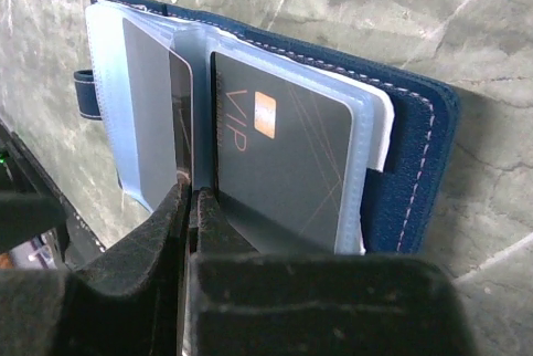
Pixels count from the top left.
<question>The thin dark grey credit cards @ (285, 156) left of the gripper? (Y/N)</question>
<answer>N.</answer>
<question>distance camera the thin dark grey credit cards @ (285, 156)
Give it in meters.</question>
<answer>0.111</answer>
